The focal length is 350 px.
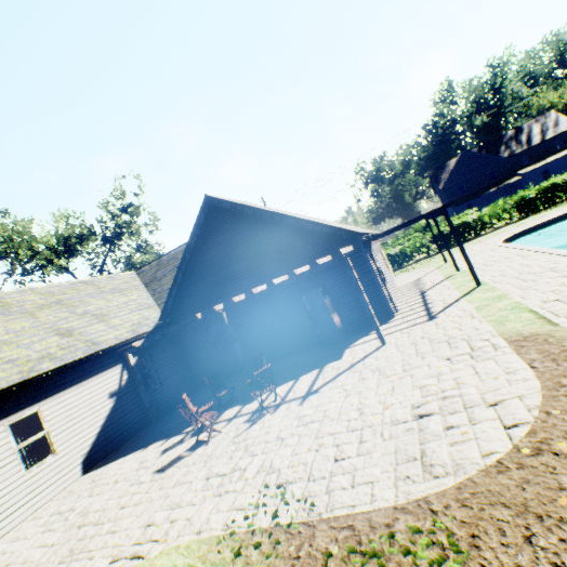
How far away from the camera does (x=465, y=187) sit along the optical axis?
198ft

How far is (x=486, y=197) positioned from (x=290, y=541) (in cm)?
6759

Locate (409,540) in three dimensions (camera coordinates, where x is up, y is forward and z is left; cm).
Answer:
(-263, 368, -129)

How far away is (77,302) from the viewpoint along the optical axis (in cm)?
1639

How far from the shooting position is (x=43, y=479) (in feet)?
32.7

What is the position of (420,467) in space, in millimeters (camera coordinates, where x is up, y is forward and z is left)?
(-2421, 4695, -1796)

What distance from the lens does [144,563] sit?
5243 mm

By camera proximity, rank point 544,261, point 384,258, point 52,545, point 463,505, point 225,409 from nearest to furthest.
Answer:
point 463,505 < point 52,545 < point 225,409 < point 544,261 < point 384,258

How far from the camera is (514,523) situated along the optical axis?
3.42 metres

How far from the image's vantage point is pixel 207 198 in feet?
48.9

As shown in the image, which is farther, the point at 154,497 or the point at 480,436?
the point at 154,497

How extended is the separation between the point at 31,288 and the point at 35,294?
94cm

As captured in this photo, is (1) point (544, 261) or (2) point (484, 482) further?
(1) point (544, 261)

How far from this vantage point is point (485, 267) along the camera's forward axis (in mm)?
15295

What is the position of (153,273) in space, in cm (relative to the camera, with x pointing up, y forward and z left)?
(67, 2164, 825)

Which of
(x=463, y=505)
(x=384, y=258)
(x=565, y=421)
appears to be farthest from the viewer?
(x=384, y=258)

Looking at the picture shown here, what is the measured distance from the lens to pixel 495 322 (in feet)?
28.1

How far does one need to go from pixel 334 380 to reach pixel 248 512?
4626 mm

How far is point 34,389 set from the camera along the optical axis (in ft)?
34.7

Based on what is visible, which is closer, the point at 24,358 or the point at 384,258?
the point at 24,358

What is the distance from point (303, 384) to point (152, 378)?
8185 millimetres

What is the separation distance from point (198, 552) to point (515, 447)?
4.42m

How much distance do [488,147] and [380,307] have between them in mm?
63007
